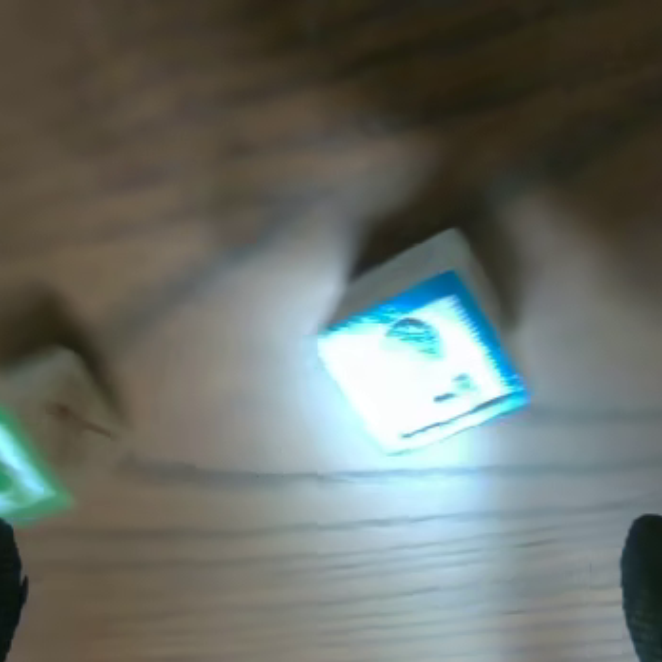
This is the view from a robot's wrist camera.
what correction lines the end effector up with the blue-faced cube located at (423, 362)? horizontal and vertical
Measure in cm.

2.0 centimeters to the right and 2.1 centimeters up

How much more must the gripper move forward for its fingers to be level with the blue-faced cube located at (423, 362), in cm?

2.8 centimeters

